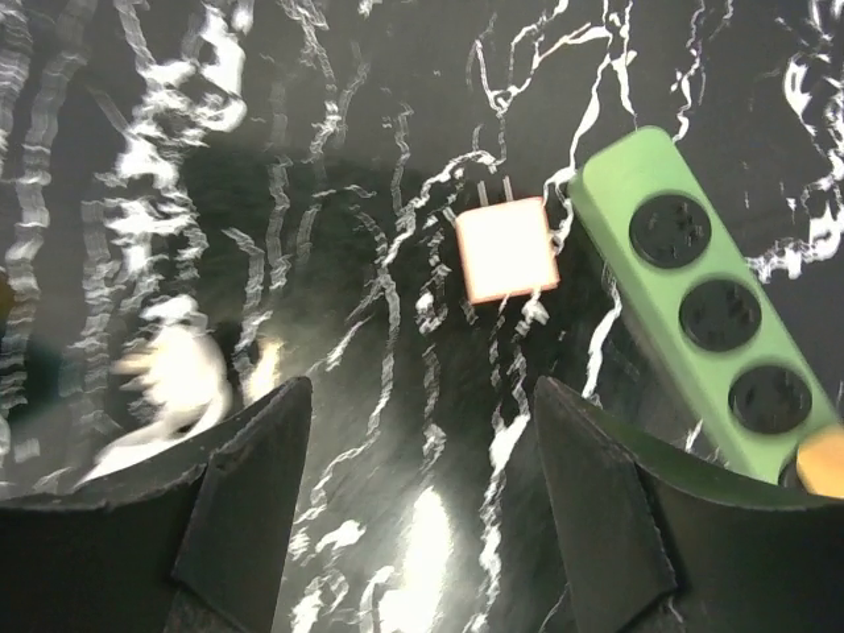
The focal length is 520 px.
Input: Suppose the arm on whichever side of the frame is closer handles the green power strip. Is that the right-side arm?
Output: Yes.
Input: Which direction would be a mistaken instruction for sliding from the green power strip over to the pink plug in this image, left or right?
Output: Right.
